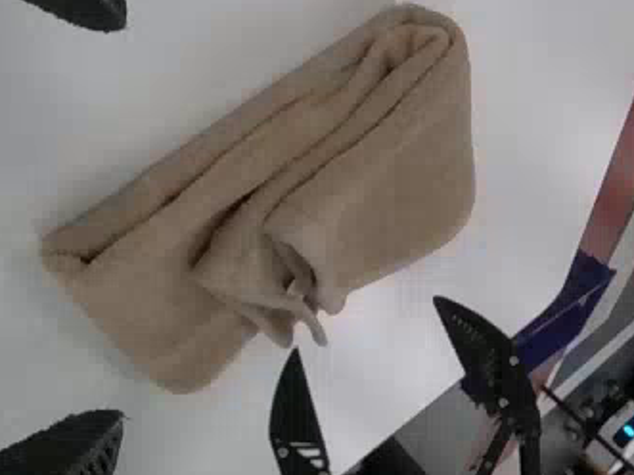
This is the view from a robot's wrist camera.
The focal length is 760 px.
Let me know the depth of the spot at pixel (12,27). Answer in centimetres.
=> 27.4 centimetres
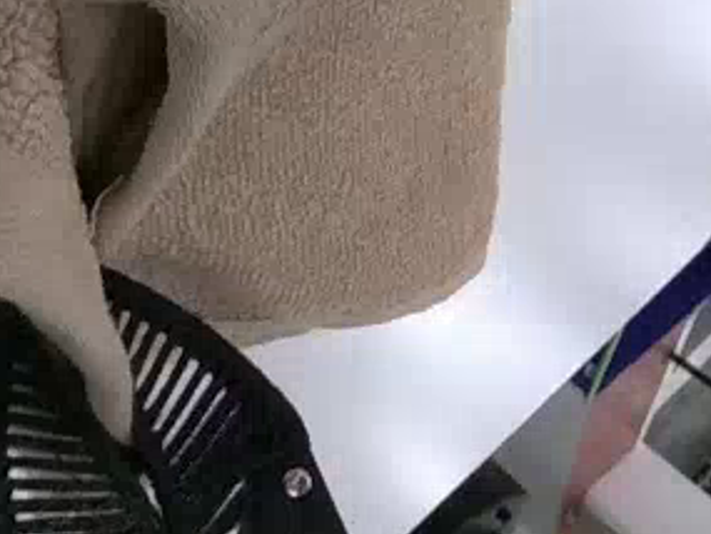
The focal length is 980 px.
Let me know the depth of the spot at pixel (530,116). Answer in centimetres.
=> 41.8 centimetres
